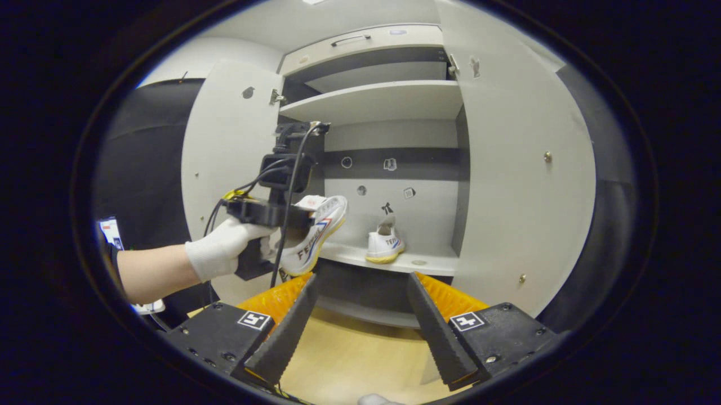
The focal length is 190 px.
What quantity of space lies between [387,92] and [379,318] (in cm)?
64.6

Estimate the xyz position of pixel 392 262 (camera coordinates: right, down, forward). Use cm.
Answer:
(6.5, 14.2, 38.5)

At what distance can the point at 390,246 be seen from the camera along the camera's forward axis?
1.244 feet

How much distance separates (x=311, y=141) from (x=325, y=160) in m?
0.111

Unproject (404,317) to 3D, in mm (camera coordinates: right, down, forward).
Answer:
(111, 341, 397)

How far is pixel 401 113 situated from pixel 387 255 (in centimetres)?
46.3

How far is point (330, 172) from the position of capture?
676 millimetres

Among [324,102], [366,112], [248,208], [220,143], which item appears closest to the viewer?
[248,208]

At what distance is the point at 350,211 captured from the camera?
677 mm

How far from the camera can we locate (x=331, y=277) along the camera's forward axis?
2.015ft

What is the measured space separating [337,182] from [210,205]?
465mm

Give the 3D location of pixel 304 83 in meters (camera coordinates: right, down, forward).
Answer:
(-0.207, -0.493, 0.467)

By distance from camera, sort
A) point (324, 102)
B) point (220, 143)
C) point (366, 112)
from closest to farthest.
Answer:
point (220, 143) → point (324, 102) → point (366, 112)

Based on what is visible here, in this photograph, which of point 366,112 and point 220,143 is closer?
point 220,143

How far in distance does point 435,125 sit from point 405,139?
11.9 centimetres

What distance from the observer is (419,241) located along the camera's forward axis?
602mm

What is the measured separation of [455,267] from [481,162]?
0.250 m

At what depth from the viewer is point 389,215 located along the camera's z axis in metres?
0.627

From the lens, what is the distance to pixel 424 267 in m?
0.348

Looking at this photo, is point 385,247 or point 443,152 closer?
point 385,247

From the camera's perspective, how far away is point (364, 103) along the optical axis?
0.414 meters

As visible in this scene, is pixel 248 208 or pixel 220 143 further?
pixel 220 143

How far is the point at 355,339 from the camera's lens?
416mm
